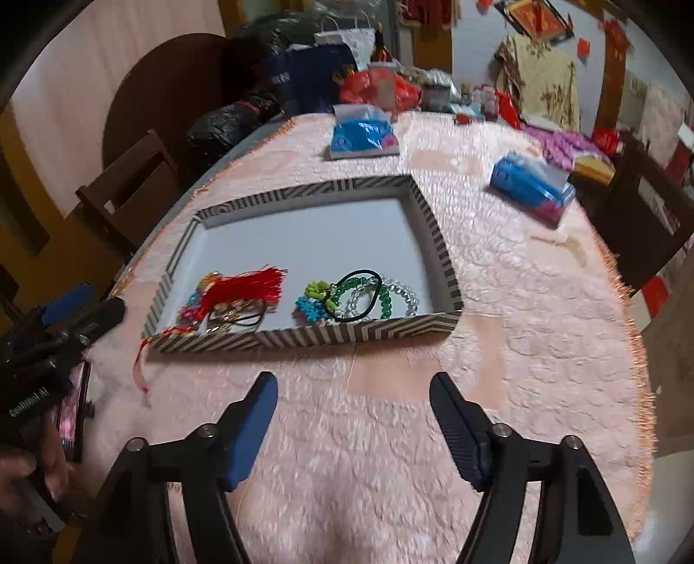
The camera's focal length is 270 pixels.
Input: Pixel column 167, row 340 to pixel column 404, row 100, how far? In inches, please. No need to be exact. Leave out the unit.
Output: 31
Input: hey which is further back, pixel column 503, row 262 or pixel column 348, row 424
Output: pixel column 503, row 262
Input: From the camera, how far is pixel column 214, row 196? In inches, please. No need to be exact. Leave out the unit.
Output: 17
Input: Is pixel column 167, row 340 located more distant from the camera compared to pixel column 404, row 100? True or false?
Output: False
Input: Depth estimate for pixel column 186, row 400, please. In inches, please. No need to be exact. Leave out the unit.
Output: 9
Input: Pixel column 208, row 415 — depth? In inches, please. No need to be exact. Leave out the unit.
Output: 8
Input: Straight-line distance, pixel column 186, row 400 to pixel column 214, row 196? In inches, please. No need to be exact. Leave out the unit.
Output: 15
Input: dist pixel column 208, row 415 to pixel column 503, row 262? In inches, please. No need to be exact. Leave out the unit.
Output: 14
